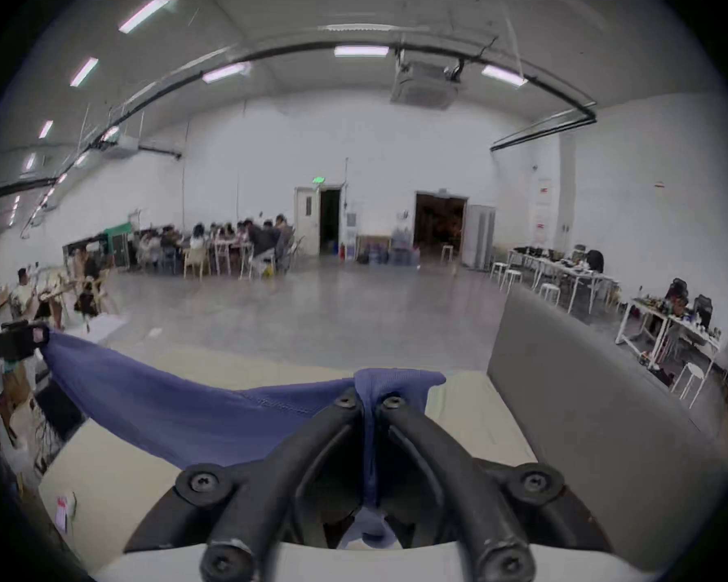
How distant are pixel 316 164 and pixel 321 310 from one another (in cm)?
484.5

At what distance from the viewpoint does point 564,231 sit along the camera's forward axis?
5.095 meters

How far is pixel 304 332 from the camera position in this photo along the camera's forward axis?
8.376 ft

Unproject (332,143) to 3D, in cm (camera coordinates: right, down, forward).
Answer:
(-91.1, -422.7, 574.6)

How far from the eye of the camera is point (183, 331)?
7.352 feet

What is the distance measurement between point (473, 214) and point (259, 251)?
552.6 centimetres

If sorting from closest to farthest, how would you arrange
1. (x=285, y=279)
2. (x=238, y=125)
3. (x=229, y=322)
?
(x=229, y=322)
(x=285, y=279)
(x=238, y=125)

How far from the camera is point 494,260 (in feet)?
18.911

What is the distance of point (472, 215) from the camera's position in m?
5.811

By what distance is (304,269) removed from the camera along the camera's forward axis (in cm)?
530.7

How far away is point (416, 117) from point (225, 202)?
6420 mm

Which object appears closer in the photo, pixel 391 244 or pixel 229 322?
pixel 229 322

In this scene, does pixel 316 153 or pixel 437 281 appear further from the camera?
pixel 316 153

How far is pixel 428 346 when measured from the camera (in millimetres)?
2358

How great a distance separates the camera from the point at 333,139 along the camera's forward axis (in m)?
5.705

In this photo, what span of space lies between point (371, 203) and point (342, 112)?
9.644 ft

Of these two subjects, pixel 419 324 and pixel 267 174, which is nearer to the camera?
pixel 419 324

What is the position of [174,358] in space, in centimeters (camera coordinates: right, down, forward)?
(-116.1, 41.5, 107.2)

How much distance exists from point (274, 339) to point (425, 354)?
1586mm

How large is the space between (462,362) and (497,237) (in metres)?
6.042

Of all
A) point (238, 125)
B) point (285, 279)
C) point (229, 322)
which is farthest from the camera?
point (238, 125)

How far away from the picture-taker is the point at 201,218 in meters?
6.298

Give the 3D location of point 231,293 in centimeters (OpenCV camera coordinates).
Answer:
(-229.8, 4.8, 359.9)
